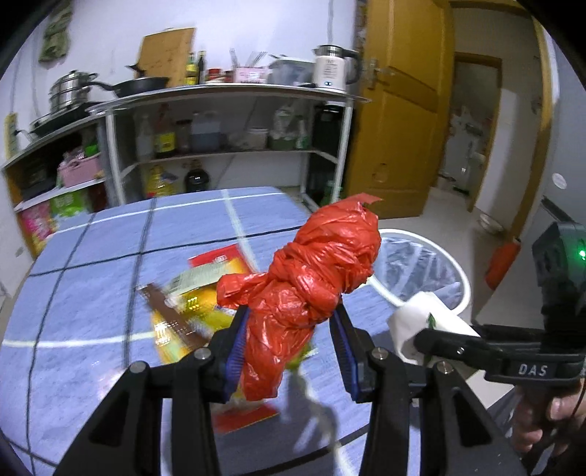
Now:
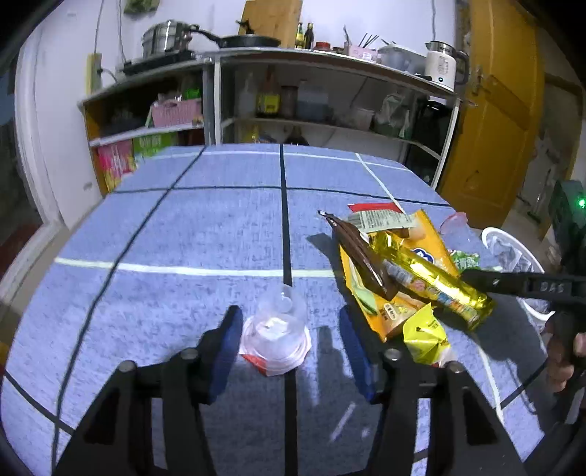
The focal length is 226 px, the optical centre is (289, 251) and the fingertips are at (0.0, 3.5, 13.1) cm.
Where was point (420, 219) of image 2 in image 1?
[234, 267]
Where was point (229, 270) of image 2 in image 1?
[94, 339]
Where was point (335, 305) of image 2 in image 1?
[155, 360]
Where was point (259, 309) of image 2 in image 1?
[109, 369]
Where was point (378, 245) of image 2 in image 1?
[184, 306]
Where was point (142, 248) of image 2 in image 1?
[49, 327]
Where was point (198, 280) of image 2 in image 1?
[79, 349]
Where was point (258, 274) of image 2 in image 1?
[110, 341]
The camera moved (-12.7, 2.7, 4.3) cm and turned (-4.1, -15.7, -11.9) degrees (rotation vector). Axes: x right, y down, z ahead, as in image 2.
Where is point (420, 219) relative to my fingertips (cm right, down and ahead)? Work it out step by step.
Same point in image 1: (234, 267)
Lens distortion: too large to triangulate
Depth by eye ≈ 19.8 cm
Right of the camera ≈ 13.1 cm
Down from the camera ≈ -3.2 cm
Offset = (right, down, depth) - fingertips = (13.1, -3.2, 19.8) - (0.0, 3.5, 13.1) = (13.1, -6.7, 6.7) cm
Between the fingers? no
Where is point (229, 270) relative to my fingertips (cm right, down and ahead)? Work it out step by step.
Same point in image 1: (94, 339)
Lens distortion: too large to triangulate
Depth by eye ≈ 17.9 cm
Right of the camera = (x - centre x) · depth / focal length = (229 - 289) · 17.9 / 226 = -4.8 cm
Down from the camera = (y - centre y) · depth / focal length = (270 - 251) · 17.9 / 226 = 1.5 cm
Offset = (right, down, depth) - fingertips = (-4.8, 1.5, 17.9) - (0.0, 3.5, 13.1) = (-4.8, -2.0, 4.8) cm
Between the fingers? no
